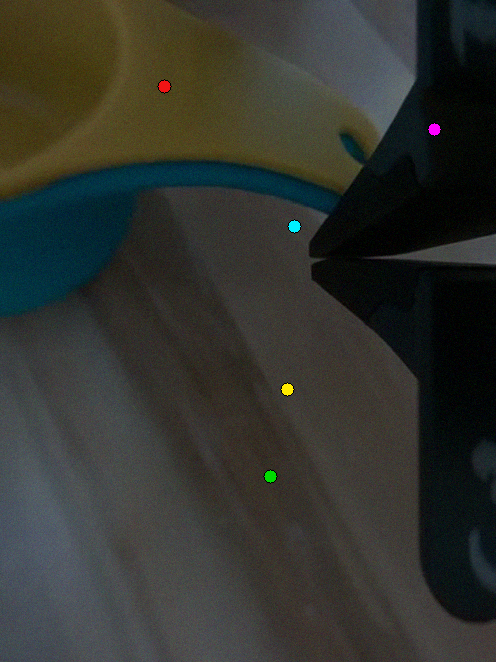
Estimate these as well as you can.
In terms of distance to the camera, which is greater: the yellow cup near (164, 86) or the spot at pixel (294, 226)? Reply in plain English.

The spot at pixel (294, 226) is the more distant one.

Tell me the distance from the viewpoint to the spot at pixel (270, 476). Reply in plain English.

Maybe 11.5 centimetres.

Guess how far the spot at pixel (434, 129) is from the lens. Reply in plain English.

It's 4.2 centimetres away.

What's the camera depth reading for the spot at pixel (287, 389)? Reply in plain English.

Close to 12.5 centimetres.

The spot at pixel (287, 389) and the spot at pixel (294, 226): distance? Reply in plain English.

That's roughly 5.5 centimetres.

